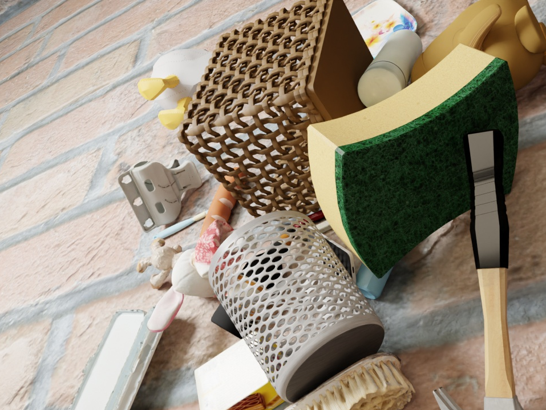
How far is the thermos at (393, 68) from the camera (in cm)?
83.9
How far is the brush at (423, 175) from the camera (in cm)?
62.9
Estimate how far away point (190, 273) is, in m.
0.74
